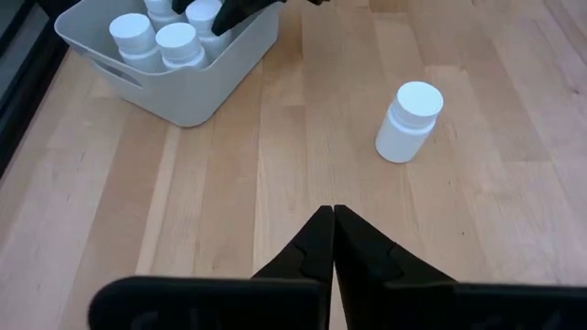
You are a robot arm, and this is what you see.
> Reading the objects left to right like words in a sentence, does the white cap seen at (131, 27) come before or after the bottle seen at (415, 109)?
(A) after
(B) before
B
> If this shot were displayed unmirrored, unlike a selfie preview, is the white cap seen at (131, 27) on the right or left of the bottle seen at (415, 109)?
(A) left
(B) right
A
